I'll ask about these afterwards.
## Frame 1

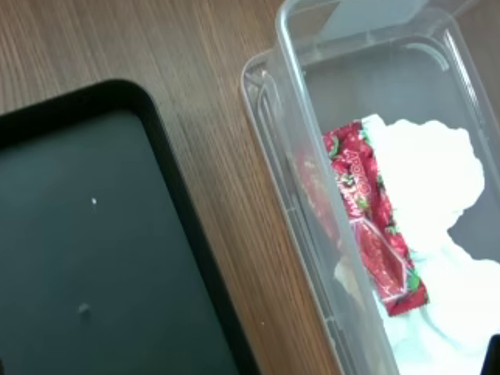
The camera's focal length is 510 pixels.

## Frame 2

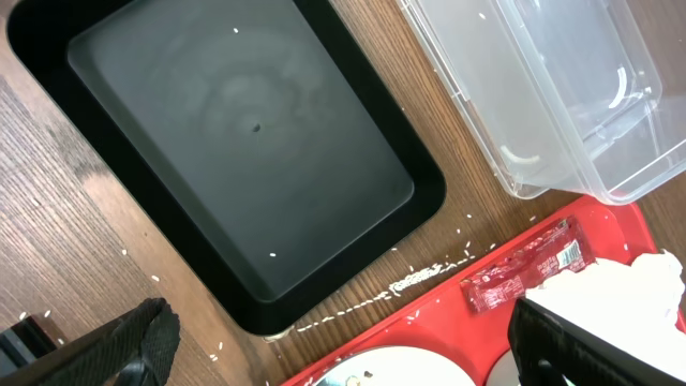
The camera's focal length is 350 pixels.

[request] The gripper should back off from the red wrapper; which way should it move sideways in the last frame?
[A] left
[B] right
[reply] [A]
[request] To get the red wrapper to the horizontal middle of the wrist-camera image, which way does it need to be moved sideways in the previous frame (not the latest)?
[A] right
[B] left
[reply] [B]
